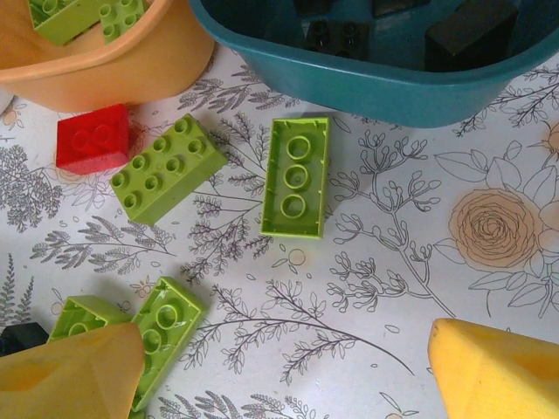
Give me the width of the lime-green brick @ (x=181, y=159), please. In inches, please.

1.4 inches

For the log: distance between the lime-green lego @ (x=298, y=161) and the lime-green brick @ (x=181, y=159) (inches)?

2.6 inches

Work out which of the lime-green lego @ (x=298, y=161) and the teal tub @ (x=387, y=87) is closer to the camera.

The teal tub

